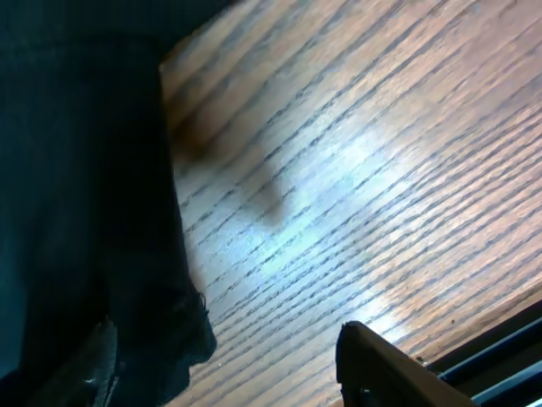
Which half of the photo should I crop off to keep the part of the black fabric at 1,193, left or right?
right

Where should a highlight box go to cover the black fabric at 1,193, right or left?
left

